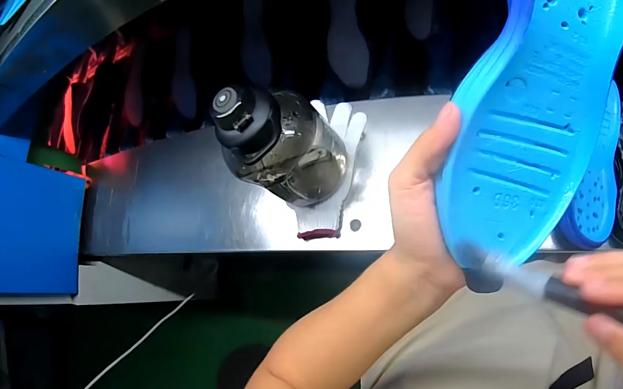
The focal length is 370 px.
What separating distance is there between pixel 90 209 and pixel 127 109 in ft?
0.877

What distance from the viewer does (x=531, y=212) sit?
7.66 inches

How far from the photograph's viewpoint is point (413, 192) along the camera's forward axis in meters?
0.195

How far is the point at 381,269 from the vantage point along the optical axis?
228mm

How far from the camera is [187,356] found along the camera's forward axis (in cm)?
135.9

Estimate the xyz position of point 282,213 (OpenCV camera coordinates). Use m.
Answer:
(-0.045, 0.030, 0.579)

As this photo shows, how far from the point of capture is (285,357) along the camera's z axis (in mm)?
286

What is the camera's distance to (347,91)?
639mm

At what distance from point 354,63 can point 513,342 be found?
1.674 ft

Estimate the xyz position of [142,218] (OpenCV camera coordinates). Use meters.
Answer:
(-0.357, 0.035, 0.708)

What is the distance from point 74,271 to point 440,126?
34.01 inches

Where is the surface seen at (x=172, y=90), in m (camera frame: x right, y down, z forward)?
(-0.334, -0.251, 0.797)

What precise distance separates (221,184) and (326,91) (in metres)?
0.247

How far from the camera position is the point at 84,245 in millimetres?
791

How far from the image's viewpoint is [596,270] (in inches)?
5.29

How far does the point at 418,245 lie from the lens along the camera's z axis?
7.87 inches
